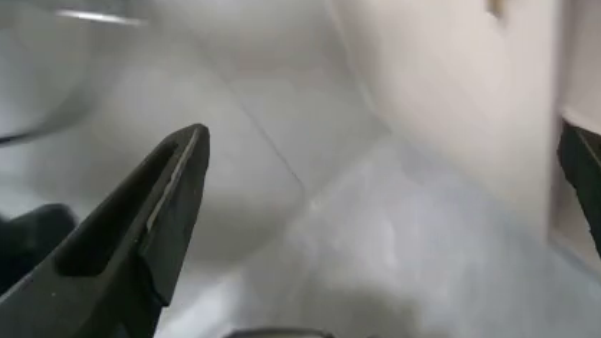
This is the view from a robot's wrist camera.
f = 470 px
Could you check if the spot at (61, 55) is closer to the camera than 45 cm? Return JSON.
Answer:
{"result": false}
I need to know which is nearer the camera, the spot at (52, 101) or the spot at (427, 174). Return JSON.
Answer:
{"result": "spot at (52, 101)"}
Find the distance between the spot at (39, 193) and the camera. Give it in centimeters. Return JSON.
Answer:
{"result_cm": 76.8}
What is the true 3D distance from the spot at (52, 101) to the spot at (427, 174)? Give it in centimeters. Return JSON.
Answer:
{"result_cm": 64.6}
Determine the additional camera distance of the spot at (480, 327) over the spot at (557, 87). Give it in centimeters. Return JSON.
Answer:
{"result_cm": 30.1}
